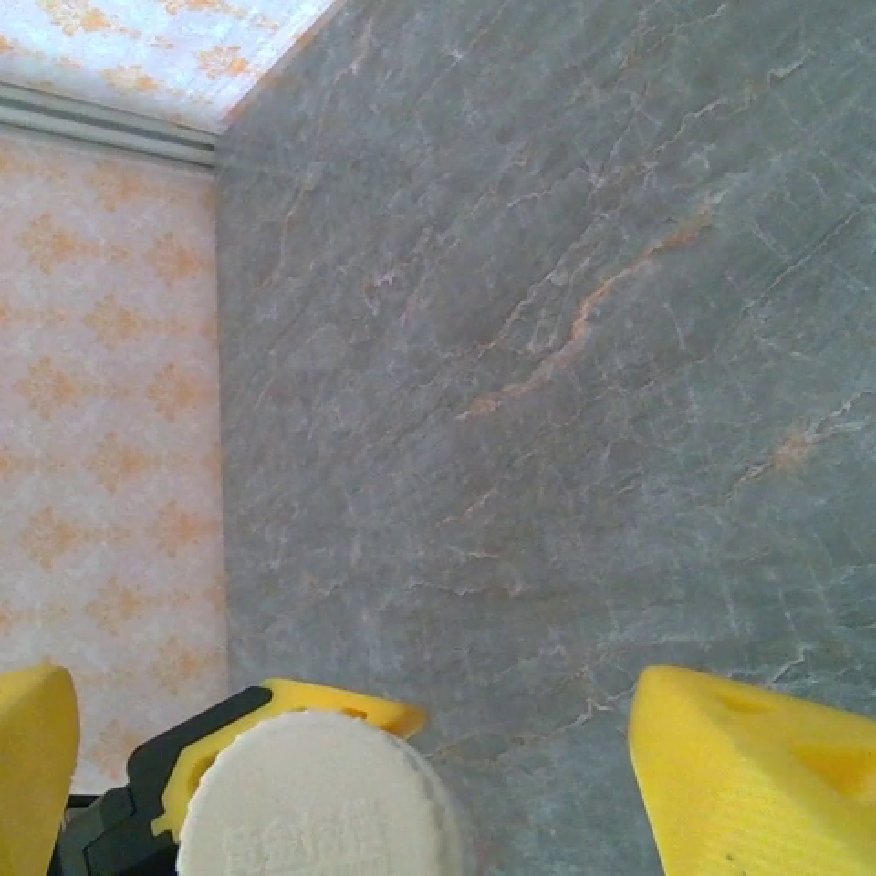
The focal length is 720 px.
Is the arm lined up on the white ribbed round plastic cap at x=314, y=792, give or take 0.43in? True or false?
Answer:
False.
